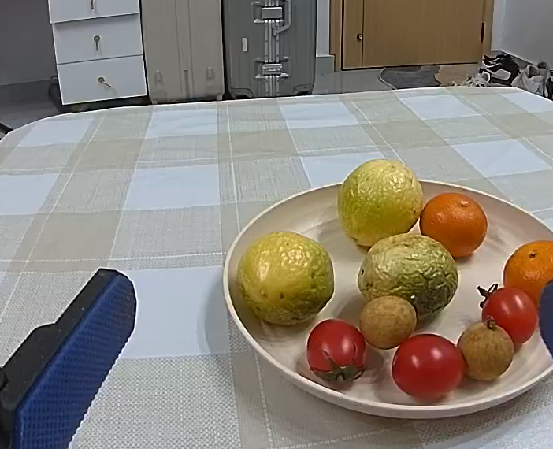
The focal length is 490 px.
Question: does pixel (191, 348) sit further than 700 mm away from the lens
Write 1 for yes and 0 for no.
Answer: 0

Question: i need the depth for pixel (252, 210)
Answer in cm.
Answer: Close to 43.3 cm.

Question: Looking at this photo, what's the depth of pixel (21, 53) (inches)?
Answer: I'd say 84.6 in.

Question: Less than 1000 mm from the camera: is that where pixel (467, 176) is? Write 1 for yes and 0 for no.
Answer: 1

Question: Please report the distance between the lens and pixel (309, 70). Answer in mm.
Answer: About 2040 mm.

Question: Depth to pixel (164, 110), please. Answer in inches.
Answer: It's 26.3 in away.

